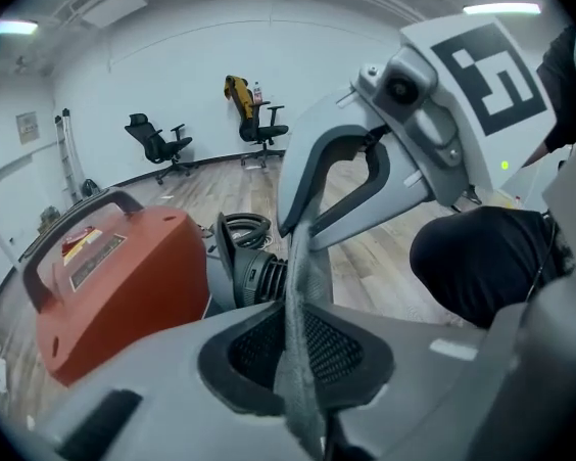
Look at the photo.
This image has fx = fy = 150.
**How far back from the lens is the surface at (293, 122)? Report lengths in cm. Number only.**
218.3

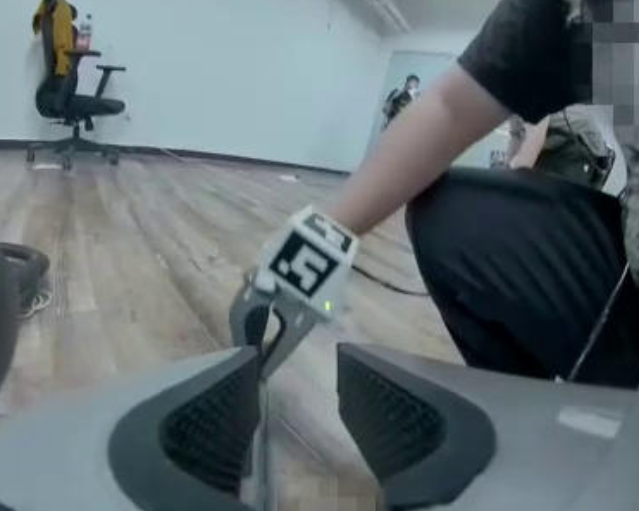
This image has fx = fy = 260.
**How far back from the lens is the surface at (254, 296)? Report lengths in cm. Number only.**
28.2

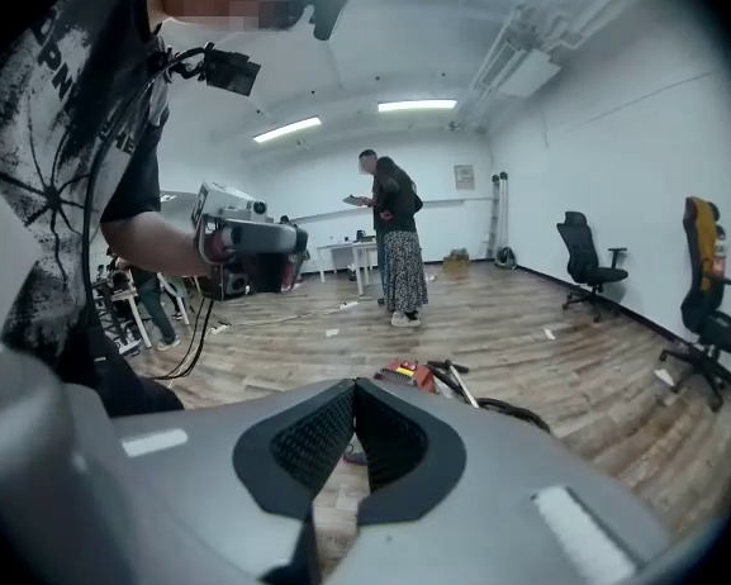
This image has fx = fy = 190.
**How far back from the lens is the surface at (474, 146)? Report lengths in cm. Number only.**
349.8

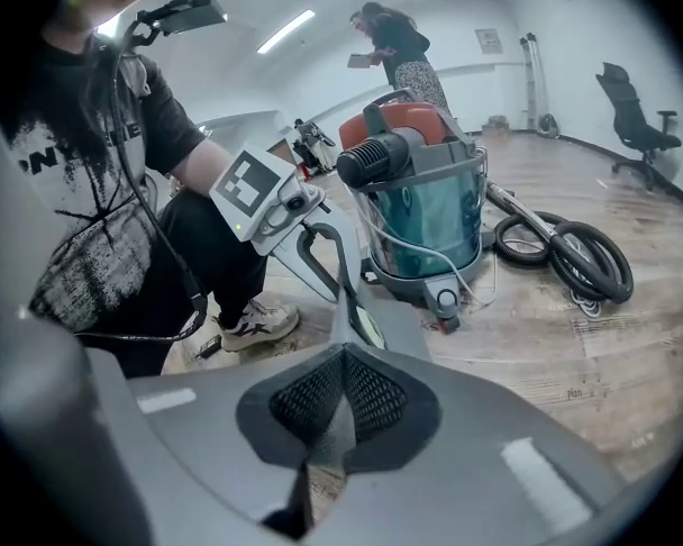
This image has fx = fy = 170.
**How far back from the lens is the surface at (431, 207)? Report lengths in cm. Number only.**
26.7

